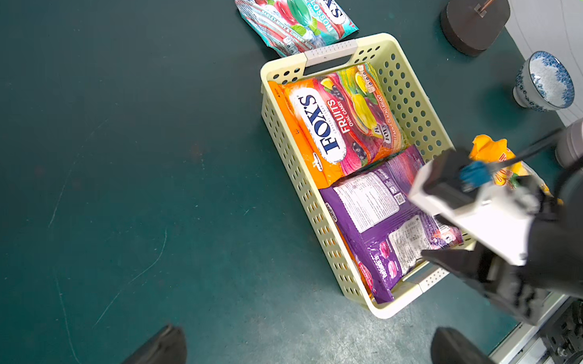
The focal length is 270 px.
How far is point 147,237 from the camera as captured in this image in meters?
0.31

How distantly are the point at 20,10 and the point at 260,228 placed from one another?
37.7 centimetres

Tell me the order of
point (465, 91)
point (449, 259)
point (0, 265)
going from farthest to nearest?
point (465, 91) > point (0, 265) > point (449, 259)

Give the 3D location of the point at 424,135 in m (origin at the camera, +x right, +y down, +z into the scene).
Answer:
(0.191, -0.062, 0.371)

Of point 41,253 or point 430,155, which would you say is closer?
point 41,253

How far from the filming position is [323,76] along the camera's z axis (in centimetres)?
34.9

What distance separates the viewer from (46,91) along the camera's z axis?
329 millimetres

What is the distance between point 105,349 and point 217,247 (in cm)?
13.8

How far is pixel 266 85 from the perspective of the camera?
306 mm

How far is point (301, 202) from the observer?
0.36 m

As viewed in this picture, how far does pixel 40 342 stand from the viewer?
266 mm

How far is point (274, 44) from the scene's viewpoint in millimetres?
400

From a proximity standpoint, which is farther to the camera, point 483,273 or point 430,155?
point 430,155

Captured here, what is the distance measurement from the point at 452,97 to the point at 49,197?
0.60 metres

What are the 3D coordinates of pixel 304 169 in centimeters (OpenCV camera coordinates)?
(1.5, -1.3, 29.3)

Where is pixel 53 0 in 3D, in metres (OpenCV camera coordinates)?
(-0.295, -0.211, 0.360)

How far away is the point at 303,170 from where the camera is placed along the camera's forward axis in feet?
0.96

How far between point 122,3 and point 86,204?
0.26 metres

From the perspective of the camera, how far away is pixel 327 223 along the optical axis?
301mm

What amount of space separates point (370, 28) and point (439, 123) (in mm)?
226

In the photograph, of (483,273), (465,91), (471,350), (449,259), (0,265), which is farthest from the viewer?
(465,91)

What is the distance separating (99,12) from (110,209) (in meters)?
0.24
